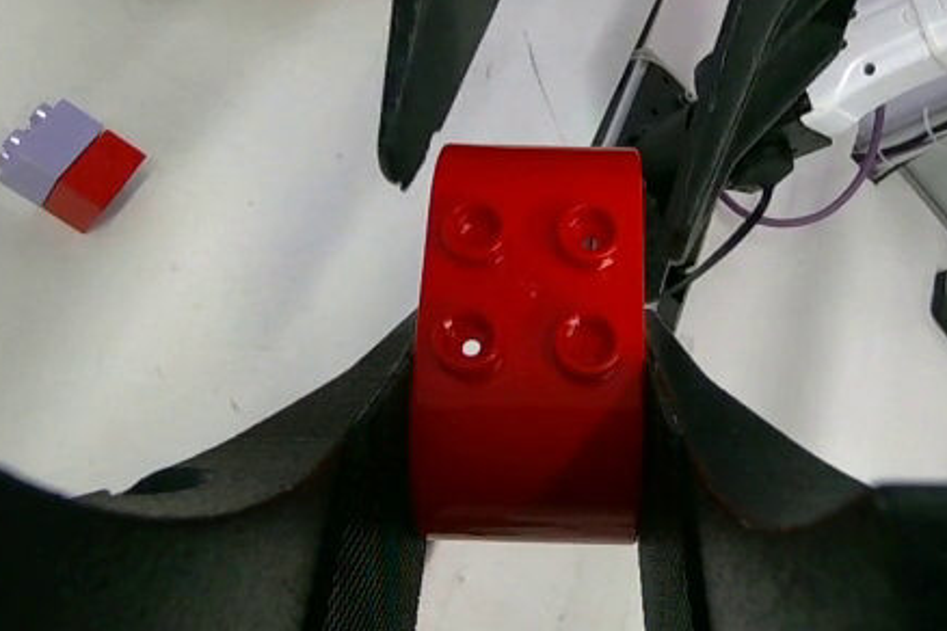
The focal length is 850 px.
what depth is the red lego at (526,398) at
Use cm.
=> Approximately 11.0 cm.
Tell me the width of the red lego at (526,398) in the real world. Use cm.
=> Around 3.0 cm across.
